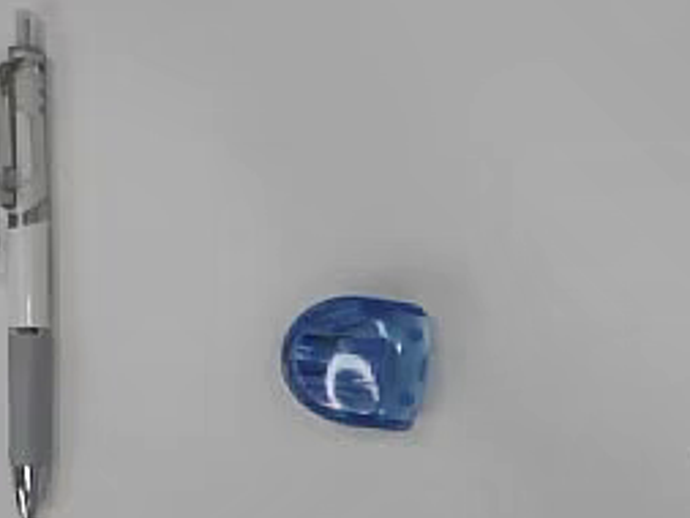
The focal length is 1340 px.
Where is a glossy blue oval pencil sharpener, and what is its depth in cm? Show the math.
Position in the image: (358, 353)
Edge pixels: (285, 350), (425, 371)
Apparent span = √((425 - 285)² + (371 - 350)²) = 142 px
True span ≈ 4.0 cm
Distance from the camera = focal length · true span / apparent span = 1340 · 4.0 / 142 = 37.7 cm
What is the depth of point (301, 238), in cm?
39.4
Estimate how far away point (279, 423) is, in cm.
39.1
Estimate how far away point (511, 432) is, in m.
0.386
